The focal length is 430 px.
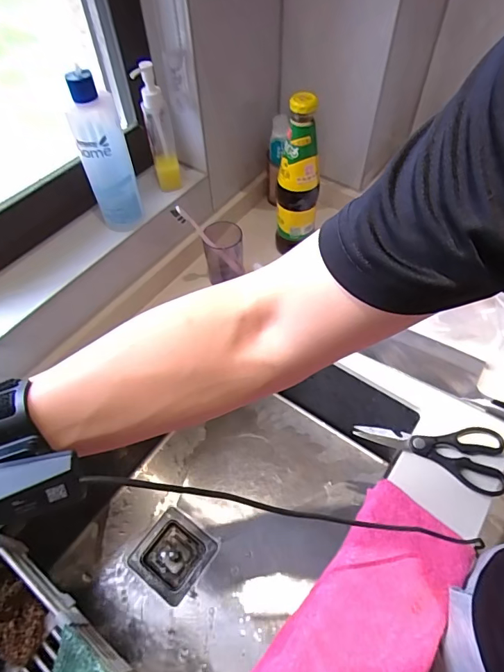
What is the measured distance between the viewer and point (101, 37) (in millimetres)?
614

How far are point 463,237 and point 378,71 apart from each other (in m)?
0.94

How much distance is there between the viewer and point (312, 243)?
25.6 cm

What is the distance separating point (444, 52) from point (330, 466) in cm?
80.0

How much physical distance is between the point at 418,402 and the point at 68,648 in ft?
1.73

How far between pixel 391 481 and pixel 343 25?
76.1cm

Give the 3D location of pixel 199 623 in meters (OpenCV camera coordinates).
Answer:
(-0.083, 0.452, 0.683)

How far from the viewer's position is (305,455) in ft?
2.69

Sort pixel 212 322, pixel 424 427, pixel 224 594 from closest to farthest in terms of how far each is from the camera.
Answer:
pixel 212 322 → pixel 424 427 → pixel 224 594

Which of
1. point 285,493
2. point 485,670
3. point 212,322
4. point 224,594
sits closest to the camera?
point 212,322

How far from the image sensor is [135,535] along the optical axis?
760 millimetres

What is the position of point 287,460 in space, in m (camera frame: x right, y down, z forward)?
(0.067, 0.235, 0.817)

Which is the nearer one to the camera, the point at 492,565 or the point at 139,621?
the point at 492,565

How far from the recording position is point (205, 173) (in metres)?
0.75

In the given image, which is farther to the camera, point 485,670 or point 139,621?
point 139,621

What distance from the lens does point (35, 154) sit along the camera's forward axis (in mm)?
1296

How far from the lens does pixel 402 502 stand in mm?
544

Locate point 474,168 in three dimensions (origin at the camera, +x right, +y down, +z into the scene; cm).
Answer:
(9.3, -7.0, 18.1)

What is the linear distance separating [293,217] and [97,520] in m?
0.63

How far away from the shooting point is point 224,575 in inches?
28.37

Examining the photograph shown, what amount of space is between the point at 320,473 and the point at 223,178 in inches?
29.71

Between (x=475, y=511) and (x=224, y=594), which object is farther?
(x=224, y=594)

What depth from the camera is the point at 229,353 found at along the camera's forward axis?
279 mm
